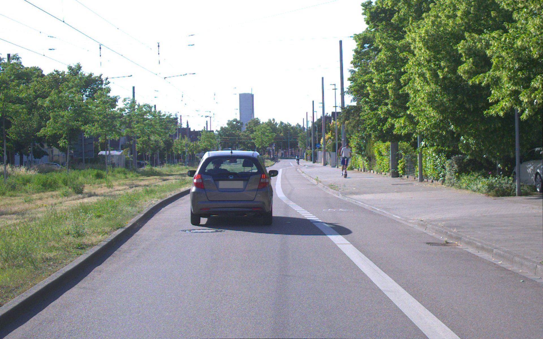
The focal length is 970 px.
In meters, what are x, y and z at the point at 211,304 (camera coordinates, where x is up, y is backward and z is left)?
(-1.35, -9.44, 0.57)

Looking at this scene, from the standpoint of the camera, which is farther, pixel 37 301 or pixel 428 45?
pixel 428 45

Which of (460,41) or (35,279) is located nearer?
(35,279)

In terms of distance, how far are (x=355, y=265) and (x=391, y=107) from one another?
26532 mm

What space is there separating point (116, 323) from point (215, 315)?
0.97m

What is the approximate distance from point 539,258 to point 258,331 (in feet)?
19.3

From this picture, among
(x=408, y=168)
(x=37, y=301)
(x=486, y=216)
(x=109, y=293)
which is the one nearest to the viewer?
(x=37, y=301)

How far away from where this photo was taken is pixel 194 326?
27.2 feet

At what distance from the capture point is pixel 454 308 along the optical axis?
9.35 metres

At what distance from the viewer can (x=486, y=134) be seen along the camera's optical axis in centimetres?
2970

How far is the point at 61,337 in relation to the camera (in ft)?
25.4

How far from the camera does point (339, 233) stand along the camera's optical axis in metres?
17.9

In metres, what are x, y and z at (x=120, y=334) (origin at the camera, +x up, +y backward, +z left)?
(-1.38, -7.97, 1.23)

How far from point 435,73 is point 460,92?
128 cm

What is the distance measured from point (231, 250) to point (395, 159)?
141ft

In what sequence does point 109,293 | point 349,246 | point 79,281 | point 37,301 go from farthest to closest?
1. point 349,246
2. point 79,281
3. point 109,293
4. point 37,301

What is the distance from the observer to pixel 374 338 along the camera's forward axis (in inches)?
309

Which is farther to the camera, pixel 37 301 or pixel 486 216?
pixel 486 216

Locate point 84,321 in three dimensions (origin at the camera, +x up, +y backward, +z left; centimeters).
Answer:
(-136, -852, 163)

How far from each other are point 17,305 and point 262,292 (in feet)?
9.06

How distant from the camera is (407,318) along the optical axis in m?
8.78

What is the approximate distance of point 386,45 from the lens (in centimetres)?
4347

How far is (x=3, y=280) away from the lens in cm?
1034
